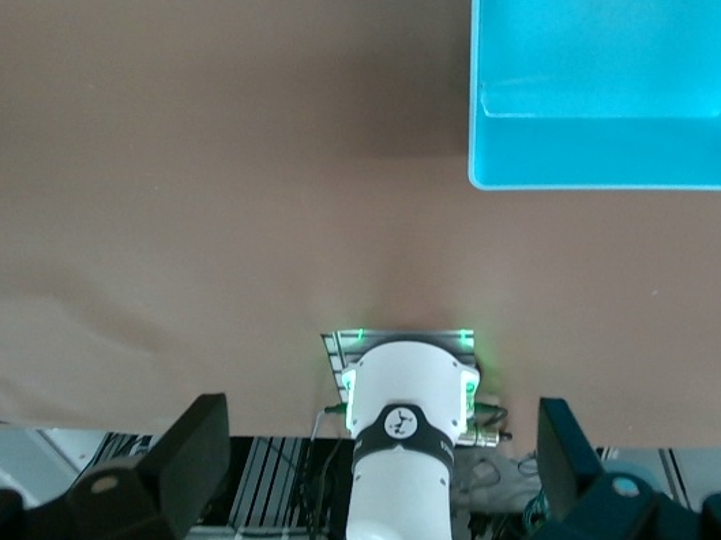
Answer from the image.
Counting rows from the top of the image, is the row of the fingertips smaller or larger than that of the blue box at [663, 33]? larger
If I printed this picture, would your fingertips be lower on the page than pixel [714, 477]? no
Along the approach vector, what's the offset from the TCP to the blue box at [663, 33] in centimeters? 28.6 centimetres
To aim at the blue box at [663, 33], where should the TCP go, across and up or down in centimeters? right by 21.0 centimetres, up by 18.0 centimetres
